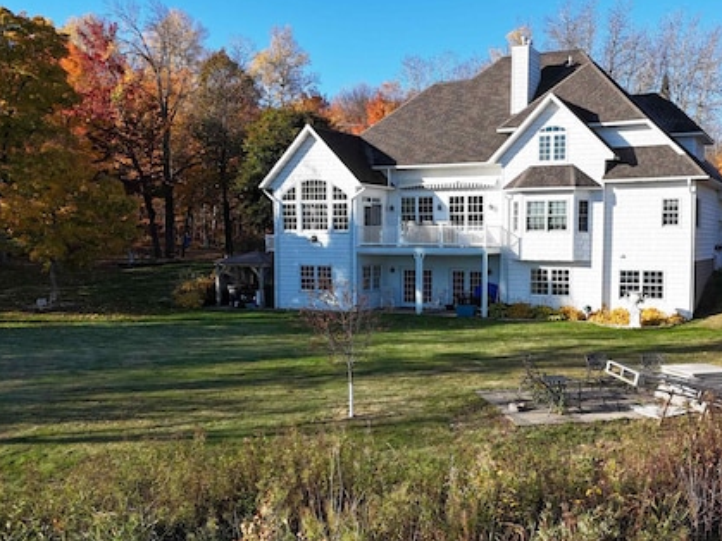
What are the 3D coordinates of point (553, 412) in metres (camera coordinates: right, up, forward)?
(3.26, -2.40, 11.22)

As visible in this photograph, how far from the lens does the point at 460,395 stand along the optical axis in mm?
12856

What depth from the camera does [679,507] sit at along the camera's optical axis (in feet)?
20.4

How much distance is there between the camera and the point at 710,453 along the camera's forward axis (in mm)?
6860

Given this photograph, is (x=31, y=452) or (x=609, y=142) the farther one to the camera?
(x=609, y=142)

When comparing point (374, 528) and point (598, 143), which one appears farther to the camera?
point (598, 143)

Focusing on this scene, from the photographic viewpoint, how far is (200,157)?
45935 mm

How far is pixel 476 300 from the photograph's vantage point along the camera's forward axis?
91.5 feet

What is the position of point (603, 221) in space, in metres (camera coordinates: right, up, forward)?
(9.30, 1.89, 25.38)

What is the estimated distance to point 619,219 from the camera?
996 inches

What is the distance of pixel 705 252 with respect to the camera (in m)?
26.4

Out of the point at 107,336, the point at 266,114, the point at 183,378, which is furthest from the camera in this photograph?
the point at 266,114

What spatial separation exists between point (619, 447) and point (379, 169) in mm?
22412

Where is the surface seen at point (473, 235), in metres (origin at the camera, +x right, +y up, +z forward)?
(4.55, 1.43, 27.39)

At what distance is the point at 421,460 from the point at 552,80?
25371mm

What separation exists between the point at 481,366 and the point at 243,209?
26.2m

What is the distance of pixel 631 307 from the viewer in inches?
964

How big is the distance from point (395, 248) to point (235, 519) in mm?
22309

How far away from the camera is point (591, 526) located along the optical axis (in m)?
5.34

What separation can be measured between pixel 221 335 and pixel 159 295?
39.4ft

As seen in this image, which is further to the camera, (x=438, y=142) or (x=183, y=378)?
(x=438, y=142)

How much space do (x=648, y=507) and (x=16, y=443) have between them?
905 centimetres

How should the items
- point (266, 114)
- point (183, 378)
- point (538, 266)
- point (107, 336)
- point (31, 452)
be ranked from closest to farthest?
point (31, 452) < point (183, 378) < point (107, 336) < point (538, 266) < point (266, 114)
